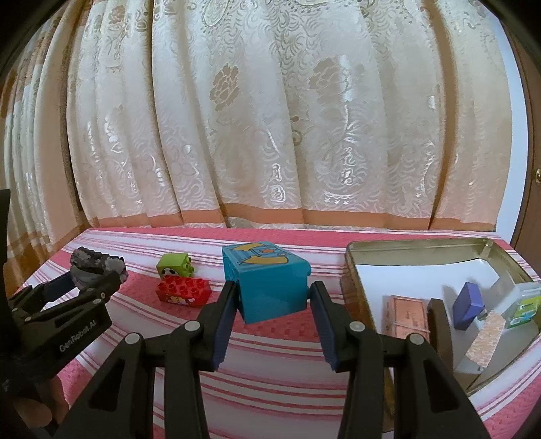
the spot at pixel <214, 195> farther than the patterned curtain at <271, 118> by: 0.09 metres
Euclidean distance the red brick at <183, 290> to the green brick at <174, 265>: 0.04 metres
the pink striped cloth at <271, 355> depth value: 0.16 metres
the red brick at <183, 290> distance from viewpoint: 0.21 metres
